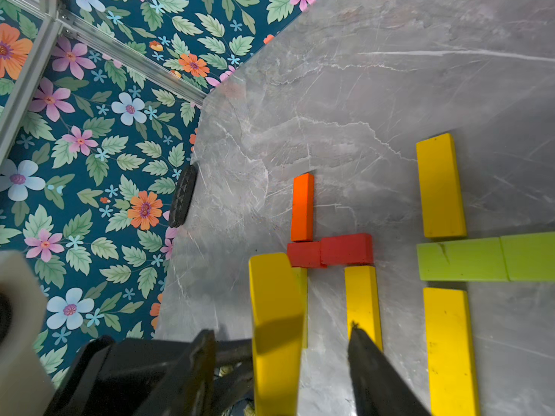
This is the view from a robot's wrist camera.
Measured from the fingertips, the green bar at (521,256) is 19.6 centimetres away.
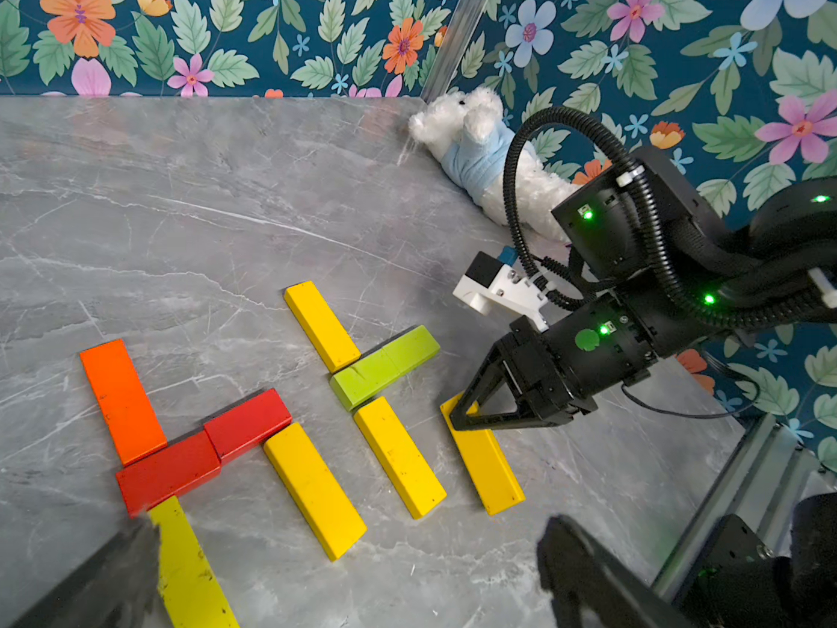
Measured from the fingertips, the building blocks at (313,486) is 21.4 centimetres away.
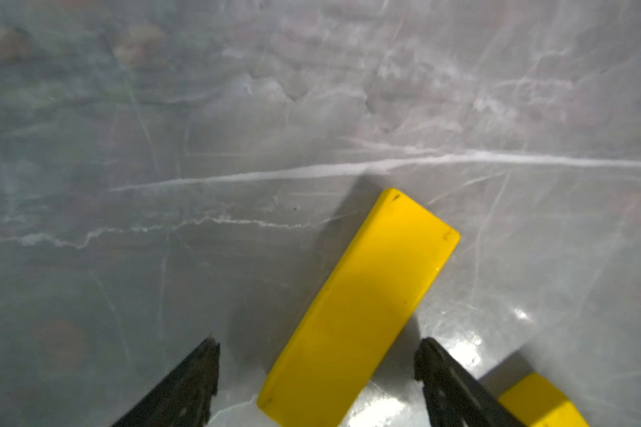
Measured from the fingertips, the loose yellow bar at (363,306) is 2.5 centimetres away.
